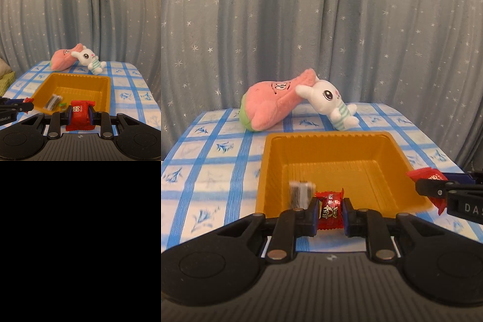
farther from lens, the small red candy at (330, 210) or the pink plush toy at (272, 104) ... the pink plush toy
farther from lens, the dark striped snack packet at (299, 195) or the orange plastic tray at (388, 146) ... the orange plastic tray
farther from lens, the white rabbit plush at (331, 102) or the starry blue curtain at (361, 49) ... the starry blue curtain
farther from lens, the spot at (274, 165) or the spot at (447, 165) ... the spot at (447, 165)
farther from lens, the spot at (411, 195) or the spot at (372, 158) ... the spot at (372, 158)
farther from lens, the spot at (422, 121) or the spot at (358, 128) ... the spot at (422, 121)
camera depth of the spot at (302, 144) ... 380 mm
